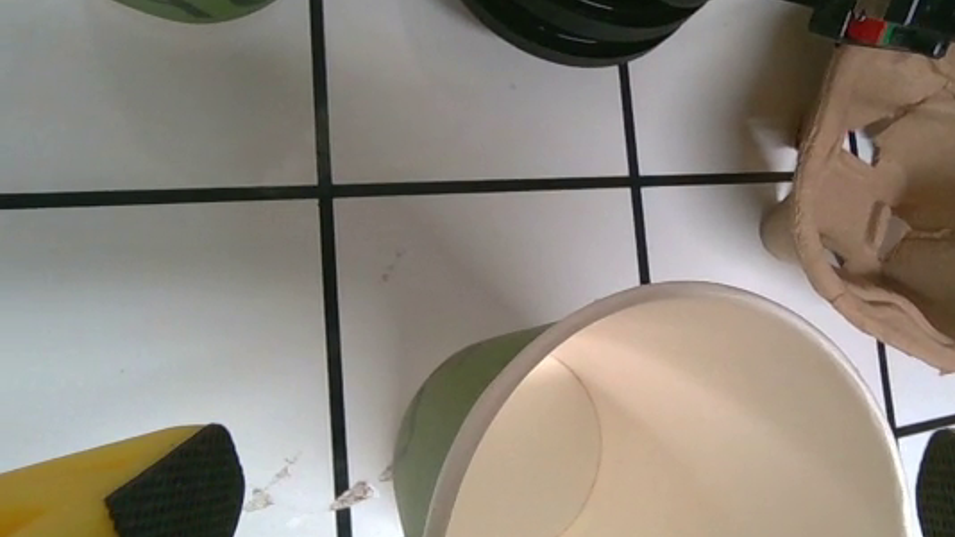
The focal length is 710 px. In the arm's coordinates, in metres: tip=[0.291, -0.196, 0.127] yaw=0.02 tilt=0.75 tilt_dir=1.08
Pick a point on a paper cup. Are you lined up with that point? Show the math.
Paper cup: pixel (753, 460)
Where the gripper would land if lowered straight down: (403, 393)
Error right in the picture: about 0.063 m
Error up in the picture: about -0.011 m
Picture right, in the arm's axes = (cos(yaw), sin(yaw)) = (cos(0.02), sin(0.02)) = (1.000, 0.020)
Picture up, in the arm's axes = (-sin(yaw), cos(yaw)) = (-0.020, 1.000)
Move = error right * picture right + error up * picture up = 0.063 * (1.000, 0.020) + (-0.011) * (-0.020, 1.000) = (0.063, -0.010) m
Target = tip + move = (0.291, -0.196) + (0.063, -0.010) = (0.354, -0.206) m
Distance to move = sqrt(0.063^2 + (-0.010)^2) = 0.064 m
Lined up (within 0.02 m)? 0.064 >= 0.02, so no
